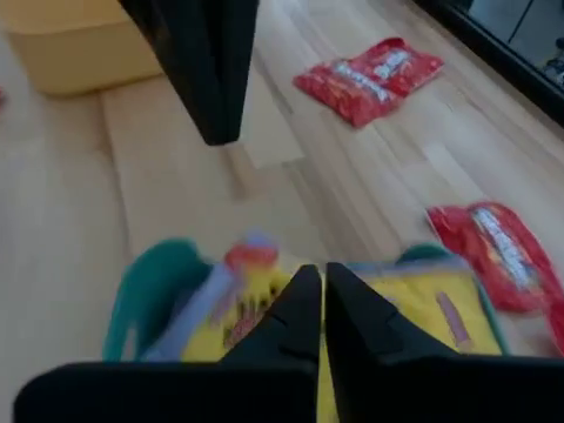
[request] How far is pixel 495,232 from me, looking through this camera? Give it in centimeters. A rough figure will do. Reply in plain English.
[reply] The camera is separated from pixel 495,232 by 25 centimeters.
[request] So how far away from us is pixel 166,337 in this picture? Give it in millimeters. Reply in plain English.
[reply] The distance between the lens and pixel 166,337 is 151 millimeters.
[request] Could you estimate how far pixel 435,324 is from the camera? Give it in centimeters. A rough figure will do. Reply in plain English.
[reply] Pixel 435,324 lies at roughly 16 centimeters from the camera.
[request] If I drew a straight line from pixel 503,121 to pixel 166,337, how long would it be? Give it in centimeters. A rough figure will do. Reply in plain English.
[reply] A string stretched from pixel 503,121 to pixel 166,337 would measure 34 centimeters.
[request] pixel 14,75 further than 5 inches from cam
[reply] yes
